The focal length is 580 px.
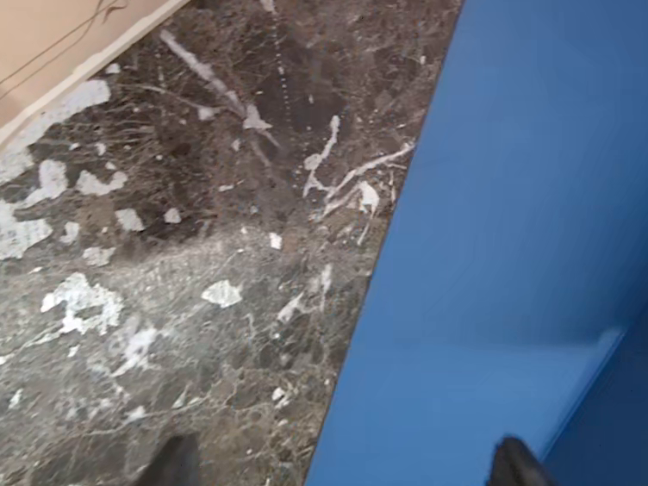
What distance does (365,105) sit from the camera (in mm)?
338

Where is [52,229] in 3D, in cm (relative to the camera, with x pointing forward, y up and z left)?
(25.2, 0.7, 11.5)

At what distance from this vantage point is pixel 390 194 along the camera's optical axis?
0.373m

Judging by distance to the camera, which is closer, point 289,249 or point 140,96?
point 140,96

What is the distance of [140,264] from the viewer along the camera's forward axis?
28.3 centimetres

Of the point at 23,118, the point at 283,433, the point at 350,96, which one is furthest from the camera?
the point at 283,433

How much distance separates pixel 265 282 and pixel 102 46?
148 millimetres

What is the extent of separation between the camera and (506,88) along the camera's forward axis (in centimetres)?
14.2

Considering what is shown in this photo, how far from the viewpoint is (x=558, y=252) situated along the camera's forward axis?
183 mm

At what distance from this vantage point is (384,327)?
0.179 metres

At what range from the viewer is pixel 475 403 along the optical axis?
0.217 meters

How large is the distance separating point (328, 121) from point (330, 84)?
0.020 meters

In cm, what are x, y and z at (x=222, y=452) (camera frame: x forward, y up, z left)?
(35.2, -10.7, 5.6)

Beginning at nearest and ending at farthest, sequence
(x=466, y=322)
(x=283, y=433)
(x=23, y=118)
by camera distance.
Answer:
(x=466, y=322), (x=23, y=118), (x=283, y=433)

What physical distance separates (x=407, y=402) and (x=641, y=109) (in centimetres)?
11.5

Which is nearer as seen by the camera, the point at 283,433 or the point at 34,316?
the point at 34,316

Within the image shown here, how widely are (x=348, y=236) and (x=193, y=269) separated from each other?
0.102 m

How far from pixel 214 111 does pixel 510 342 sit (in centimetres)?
16.8

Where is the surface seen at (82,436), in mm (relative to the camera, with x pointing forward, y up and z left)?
(294, -82, 113)

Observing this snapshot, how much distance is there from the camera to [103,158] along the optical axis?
0.255 meters

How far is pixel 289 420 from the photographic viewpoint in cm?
37.9

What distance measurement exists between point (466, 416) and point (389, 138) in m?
0.184

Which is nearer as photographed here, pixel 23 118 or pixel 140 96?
pixel 23 118
